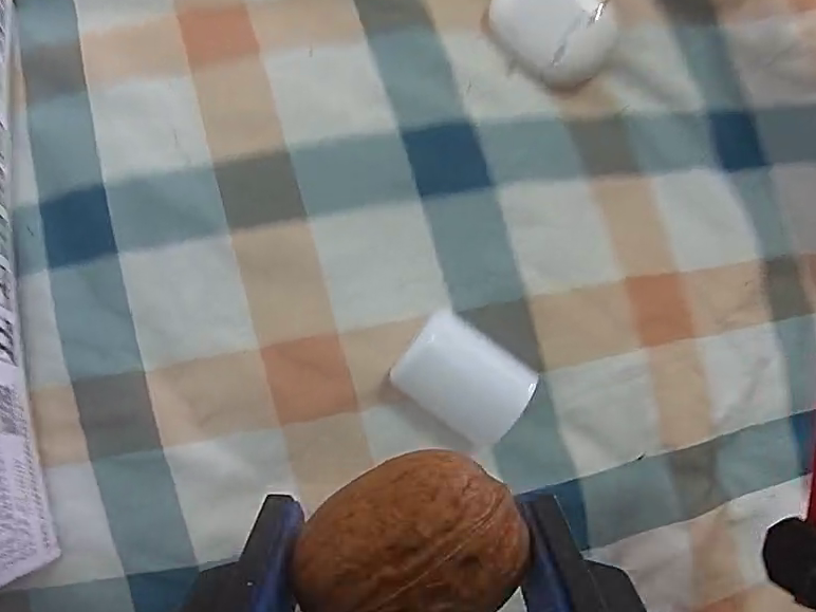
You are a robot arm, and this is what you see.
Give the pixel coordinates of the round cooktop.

Not in view

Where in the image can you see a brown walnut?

x=413, y=570

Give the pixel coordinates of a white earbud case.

x=553, y=22

